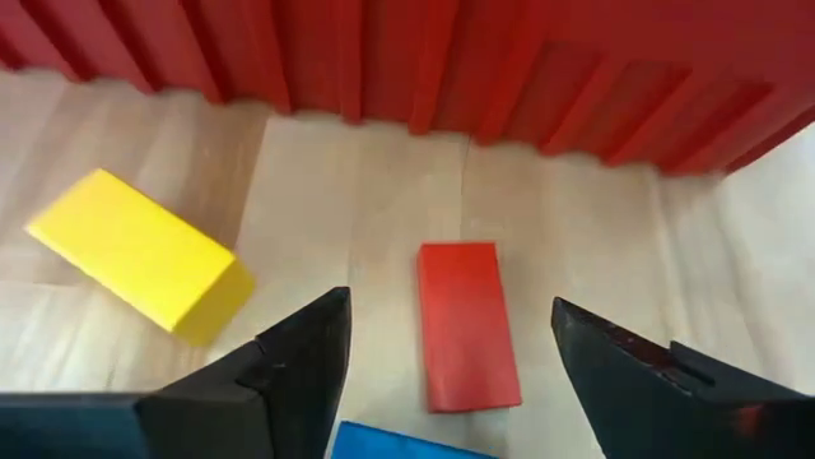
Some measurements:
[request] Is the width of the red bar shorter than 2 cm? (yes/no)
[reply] no
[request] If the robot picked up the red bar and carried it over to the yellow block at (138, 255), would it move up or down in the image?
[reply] up
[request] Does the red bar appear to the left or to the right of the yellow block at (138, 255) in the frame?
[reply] right
